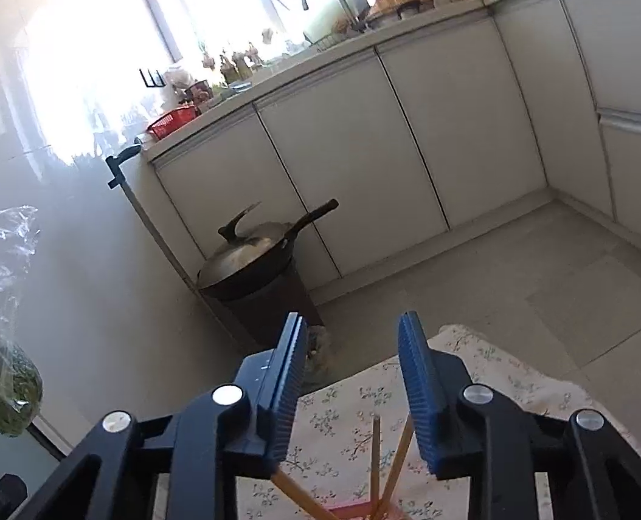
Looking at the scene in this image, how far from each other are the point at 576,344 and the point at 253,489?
718mm

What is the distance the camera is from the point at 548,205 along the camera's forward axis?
1180mm

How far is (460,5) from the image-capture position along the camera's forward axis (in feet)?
2.914

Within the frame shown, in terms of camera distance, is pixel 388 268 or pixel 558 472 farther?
pixel 388 268

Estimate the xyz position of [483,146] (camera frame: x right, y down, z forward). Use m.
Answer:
(0.528, -0.367, 1.095)

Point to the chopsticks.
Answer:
(375, 463)

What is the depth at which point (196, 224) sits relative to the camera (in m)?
1.226

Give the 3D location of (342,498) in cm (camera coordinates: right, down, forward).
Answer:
(2.1, 29.4, 39.2)

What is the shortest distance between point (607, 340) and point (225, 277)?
93.7 cm

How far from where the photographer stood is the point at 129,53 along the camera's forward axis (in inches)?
46.79

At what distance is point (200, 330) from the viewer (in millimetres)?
1080

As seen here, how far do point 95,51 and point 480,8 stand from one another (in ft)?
4.180

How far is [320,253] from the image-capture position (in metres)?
1.274

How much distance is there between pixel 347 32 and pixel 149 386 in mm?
1397

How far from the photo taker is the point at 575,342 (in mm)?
689

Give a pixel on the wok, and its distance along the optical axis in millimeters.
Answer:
[250,250], 986 millimeters

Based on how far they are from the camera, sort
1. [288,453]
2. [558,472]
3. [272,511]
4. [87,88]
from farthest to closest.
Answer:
[87,88]
[288,453]
[272,511]
[558,472]

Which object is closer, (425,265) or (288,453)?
(288,453)

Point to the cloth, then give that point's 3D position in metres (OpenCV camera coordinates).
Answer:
[333,412], at (0.016, 0.228, 0.526)

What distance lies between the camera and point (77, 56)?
2.810 ft
